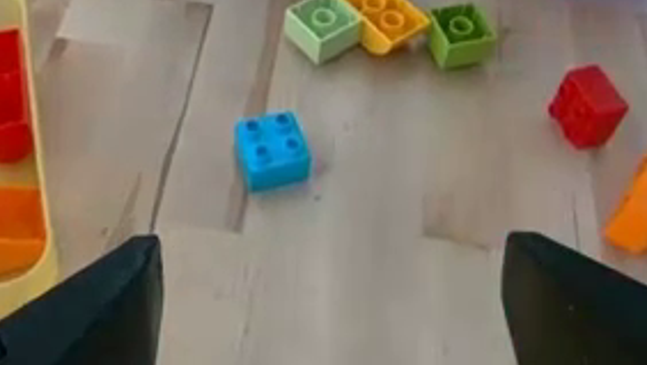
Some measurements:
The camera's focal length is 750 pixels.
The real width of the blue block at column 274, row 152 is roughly 33 millimetres.
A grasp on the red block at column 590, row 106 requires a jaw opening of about 33 millimetres.
